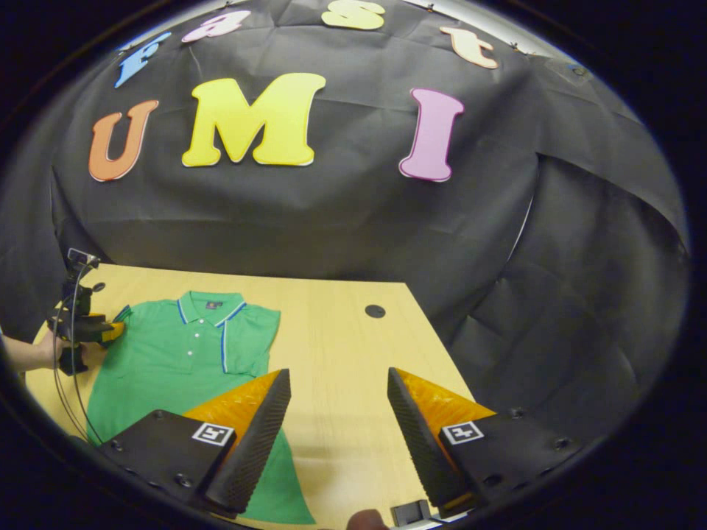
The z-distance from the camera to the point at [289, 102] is 43.5 cm.
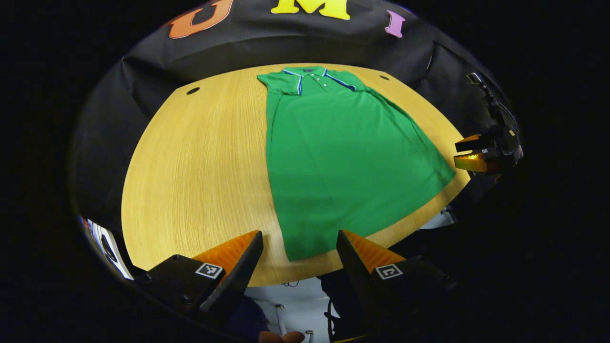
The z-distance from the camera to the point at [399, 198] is 18.8 cm.
